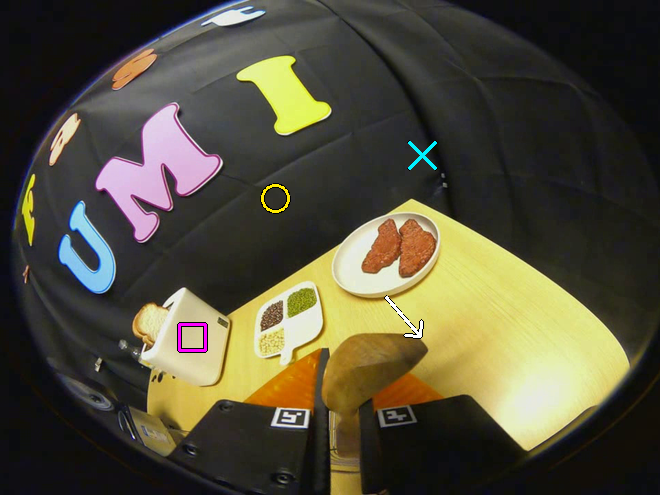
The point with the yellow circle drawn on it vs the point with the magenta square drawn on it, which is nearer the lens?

That would be the point with the magenta square drawn on it.

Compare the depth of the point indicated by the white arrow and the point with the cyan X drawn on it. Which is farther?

The point with the cyan X drawn on it, I'd say.

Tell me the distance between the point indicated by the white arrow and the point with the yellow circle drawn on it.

~49.2 cm

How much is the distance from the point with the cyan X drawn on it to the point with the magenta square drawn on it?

It's about 83.8 cm.

